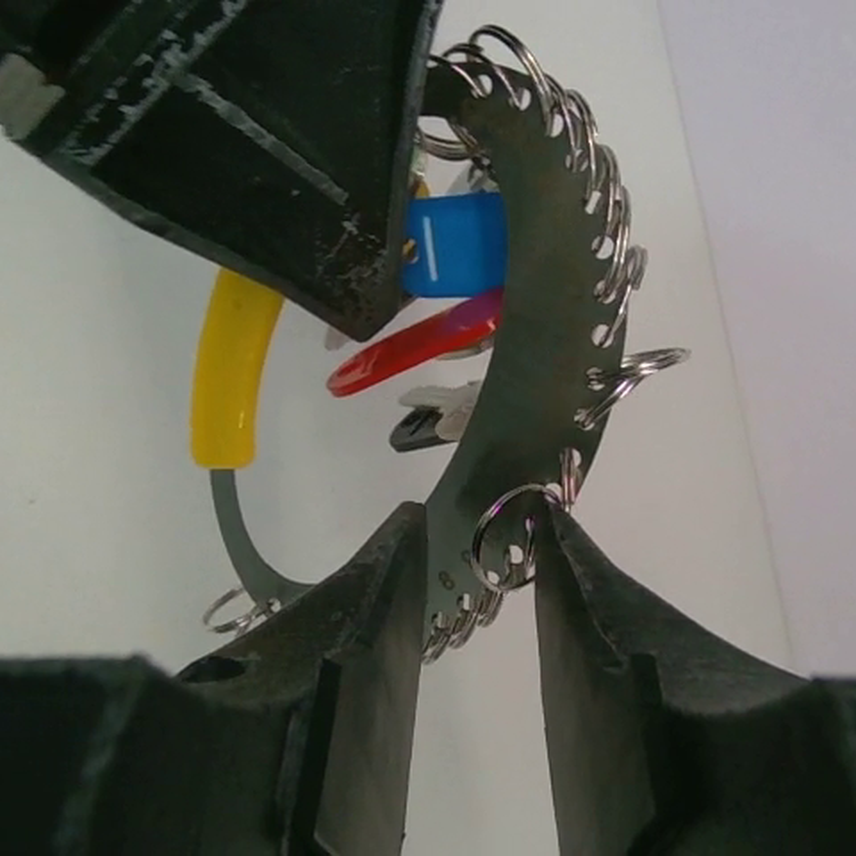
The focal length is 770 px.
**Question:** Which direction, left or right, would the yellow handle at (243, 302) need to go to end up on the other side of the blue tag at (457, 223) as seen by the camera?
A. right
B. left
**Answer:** A

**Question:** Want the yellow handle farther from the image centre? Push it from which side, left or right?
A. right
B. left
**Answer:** A

